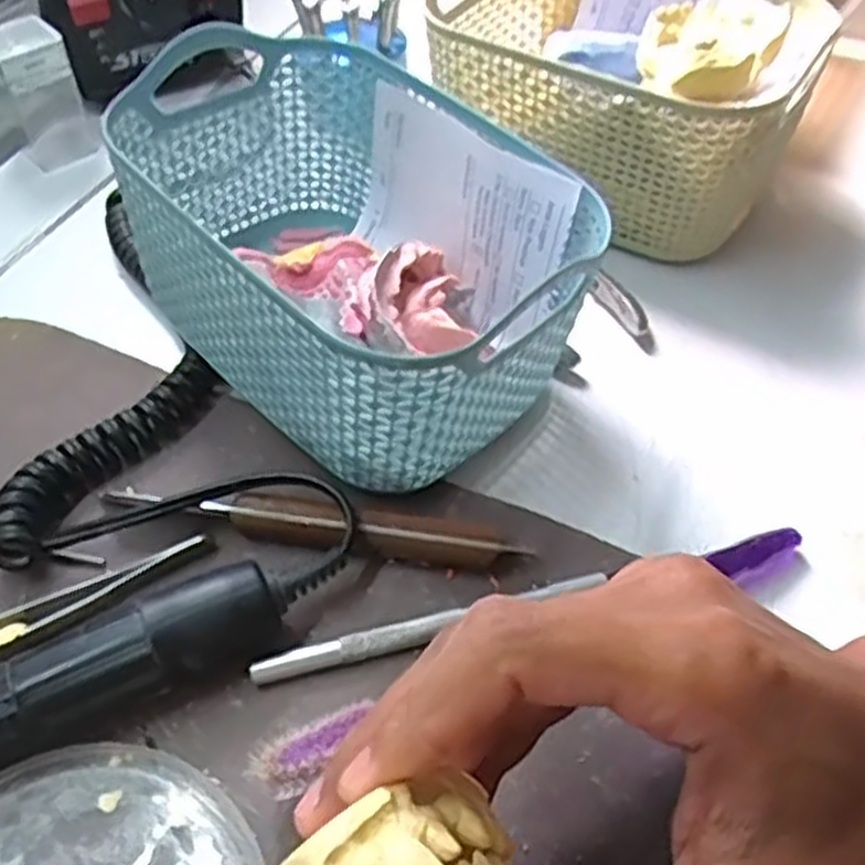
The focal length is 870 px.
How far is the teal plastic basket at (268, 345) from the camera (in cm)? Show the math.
Opposite edges: (128, 85), (541, 393)
True size ≈ 19.2 cm
Apparent size = √((541 - 128)² + (393 - 85)²) = 515 px
Depth = focal length · true size / apparent size = 870 · 19.2 / 515 = 32.4 cm
